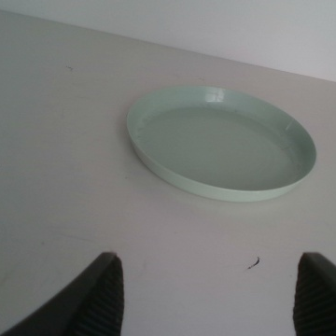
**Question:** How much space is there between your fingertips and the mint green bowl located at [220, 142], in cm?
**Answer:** 31 cm

